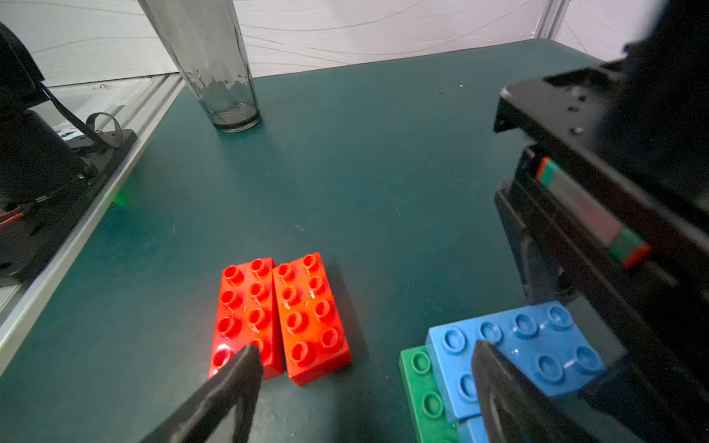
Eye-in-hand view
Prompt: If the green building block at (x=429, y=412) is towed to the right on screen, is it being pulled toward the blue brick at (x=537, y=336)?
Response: yes

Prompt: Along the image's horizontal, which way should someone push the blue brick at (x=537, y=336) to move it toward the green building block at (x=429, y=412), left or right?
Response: left

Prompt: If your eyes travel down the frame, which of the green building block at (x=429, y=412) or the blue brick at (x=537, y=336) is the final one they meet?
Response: the green building block

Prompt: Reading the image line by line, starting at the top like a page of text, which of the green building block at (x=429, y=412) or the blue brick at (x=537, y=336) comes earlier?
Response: the blue brick

